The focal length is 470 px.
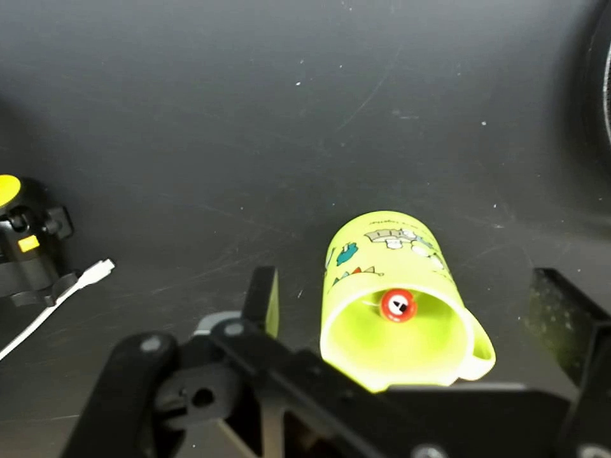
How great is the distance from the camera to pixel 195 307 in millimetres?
378

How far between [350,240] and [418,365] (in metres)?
0.090

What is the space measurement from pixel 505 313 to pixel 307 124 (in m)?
0.212

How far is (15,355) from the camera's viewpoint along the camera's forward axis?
413 millimetres

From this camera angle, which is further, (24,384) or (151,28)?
(24,384)

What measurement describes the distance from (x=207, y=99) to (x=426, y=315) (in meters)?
0.206

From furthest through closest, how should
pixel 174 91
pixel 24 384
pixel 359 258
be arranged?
pixel 24 384
pixel 174 91
pixel 359 258

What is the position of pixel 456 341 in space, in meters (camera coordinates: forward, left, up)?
(0.270, -0.088, -0.066)

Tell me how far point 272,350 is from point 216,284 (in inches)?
10.67

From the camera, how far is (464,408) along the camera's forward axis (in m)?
0.090

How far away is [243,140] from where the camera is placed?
0.313 meters

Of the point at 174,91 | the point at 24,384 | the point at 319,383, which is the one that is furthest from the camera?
the point at 24,384

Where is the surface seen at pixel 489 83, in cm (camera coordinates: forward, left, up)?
(28.6, -11.4, 9.0)

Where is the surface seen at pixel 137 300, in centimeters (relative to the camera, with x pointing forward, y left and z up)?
(37.8, 13.4, -5.8)

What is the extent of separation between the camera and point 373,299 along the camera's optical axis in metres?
0.346

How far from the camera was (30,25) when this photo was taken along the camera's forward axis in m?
0.289

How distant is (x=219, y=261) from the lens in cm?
35.7

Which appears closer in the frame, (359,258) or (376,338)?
(359,258)

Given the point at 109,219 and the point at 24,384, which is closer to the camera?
the point at 109,219

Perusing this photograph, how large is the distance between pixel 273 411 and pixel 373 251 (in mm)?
189

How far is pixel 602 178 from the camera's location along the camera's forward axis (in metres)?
0.308

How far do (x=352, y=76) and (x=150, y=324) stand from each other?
25.4 centimetres

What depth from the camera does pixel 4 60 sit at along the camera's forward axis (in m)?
0.300
